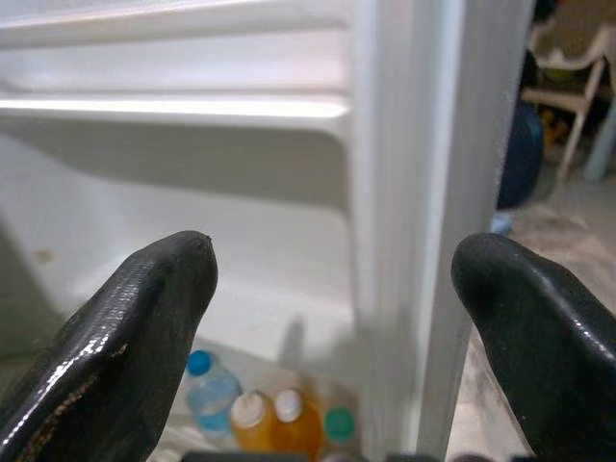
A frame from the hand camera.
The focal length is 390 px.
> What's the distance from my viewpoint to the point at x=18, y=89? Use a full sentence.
In this image, the depth of the point at x=18, y=89 is roughly 32.9 cm.
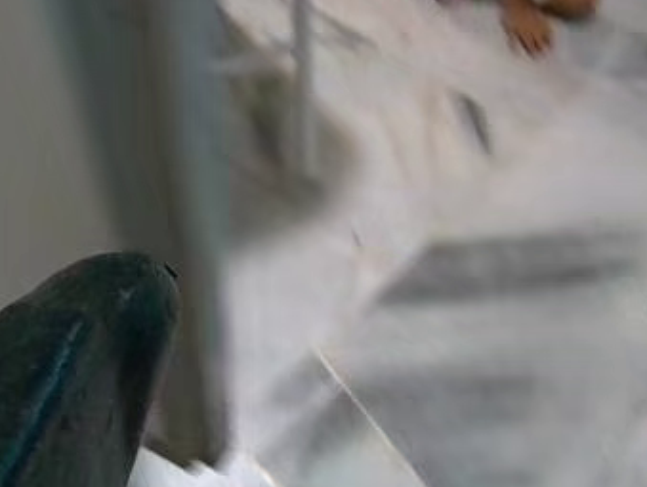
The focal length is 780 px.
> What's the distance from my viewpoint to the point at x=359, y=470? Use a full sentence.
In this image, the depth of the point at x=359, y=470 is roughly 79.6 cm.
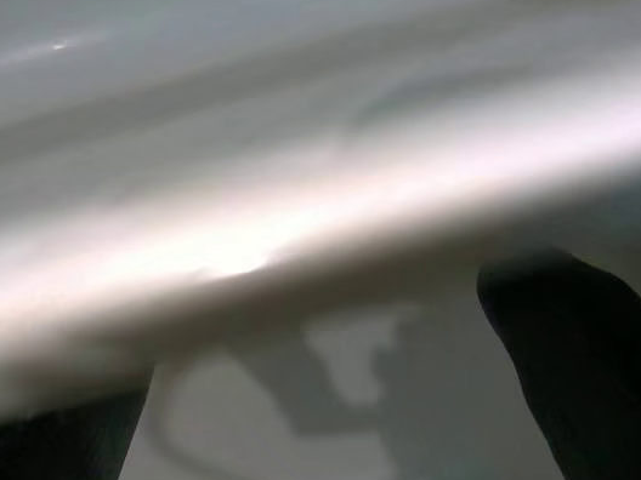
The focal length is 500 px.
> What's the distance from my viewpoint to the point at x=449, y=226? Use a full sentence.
In this image, the depth of the point at x=449, y=226 is roughly 8.4 cm.
